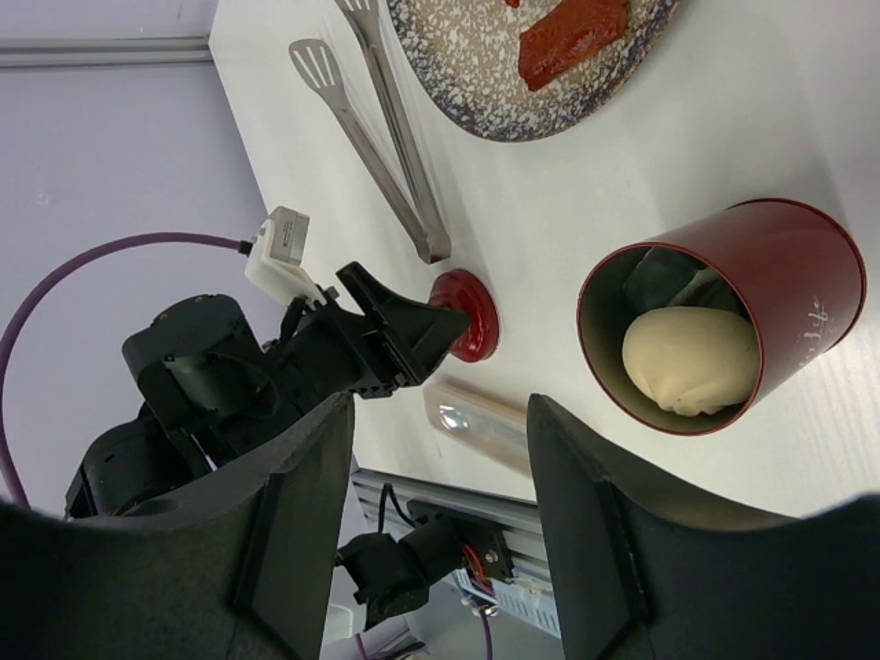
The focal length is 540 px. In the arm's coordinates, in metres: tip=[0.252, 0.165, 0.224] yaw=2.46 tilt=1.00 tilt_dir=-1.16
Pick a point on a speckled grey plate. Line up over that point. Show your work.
Speckled grey plate: at (459, 41)
Where the gripper would land: (723, 287)
Offset right in the picture: about -0.246 m
Offset up in the picture: about 0.099 m
Picture right, in the arm's axes = (cos(yaw), sin(yaw)) = (cos(2.46), sin(2.46)) = (-0.777, 0.630)
Picture up, in the arm's axes = (-sin(yaw), cos(yaw)) = (-0.630, -0.777)
Move = offset right * picture right + offset up * picture up = -0.246 * (-0.777, 0.630) + 0.099 * (-0.630, -0.777) = (0.129, -0.232) m
Goal = tip + move = (0.252, 0.165) + (0.129, -0.232) = (0.381, -0.067) m
Length of the move = sqrt(0.129^2 + (-0.232)^2) = 0.265 m
Lined up to begin with (within 0.02 m)? 0.265 >= 0.02, so no
